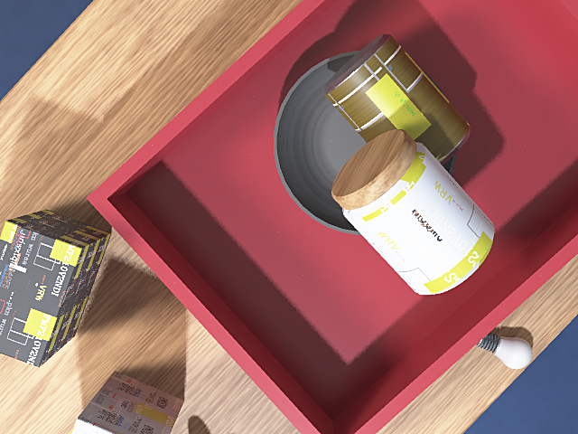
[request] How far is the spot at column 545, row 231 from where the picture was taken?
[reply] 1.22 m
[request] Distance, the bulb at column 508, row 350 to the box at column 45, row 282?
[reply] 0.41 m
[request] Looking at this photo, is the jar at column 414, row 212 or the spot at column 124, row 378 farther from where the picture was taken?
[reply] the spot at column 124, row 378
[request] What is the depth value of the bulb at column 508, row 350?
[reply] 1.21 m
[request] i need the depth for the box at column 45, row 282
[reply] 1.06 m
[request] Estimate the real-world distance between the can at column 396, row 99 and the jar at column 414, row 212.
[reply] 0.11 m
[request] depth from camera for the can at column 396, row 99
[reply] 1.11 m
